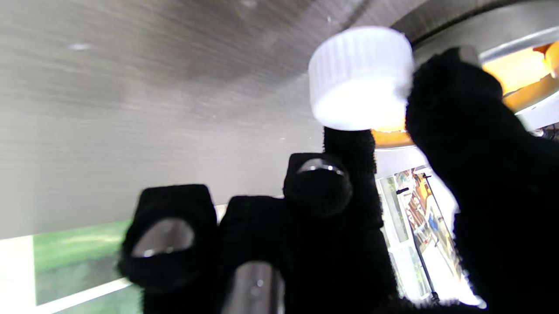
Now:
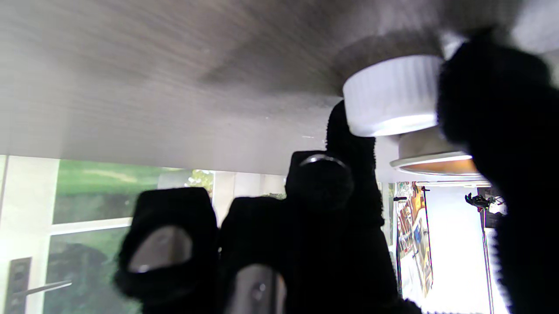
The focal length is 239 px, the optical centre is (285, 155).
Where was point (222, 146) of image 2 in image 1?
[185, 174]
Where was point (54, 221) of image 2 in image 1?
[38, 302]
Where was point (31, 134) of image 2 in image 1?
out of view
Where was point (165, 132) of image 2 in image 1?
[112, 171]
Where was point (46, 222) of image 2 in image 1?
[30, 304]
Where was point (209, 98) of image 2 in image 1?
[123, 116]
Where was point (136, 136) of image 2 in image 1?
[87, 184]
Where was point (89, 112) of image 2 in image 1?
[15, 165]
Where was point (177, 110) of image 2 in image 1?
[103, 139]
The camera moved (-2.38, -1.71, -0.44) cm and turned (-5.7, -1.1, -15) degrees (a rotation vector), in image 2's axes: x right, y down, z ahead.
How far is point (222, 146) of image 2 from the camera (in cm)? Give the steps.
In image 1: (185, 174)
Lens distortion: small
With the camera's turn undone = (185, 174) rotated by (5.7, 1.1, 15) degrees = (192, 125)
Disparity in x = 192 - 222 = -30 px
Pixels from centre = 192 - 285 = -93 px
Depth = (focal length * move right - pixels from centre * move ahead) / disparity = (239 * (-2.38) - (-93) * (-0.44)) / (-30) = (-568.82 - 40.92) / (-30) = -609.74 / (-30) = 20.3 cm
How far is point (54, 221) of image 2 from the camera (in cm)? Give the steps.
In image 1: (38, 302)
Lens distortion: too large to triangulate
Estimated depth ≈ 27.7 cm
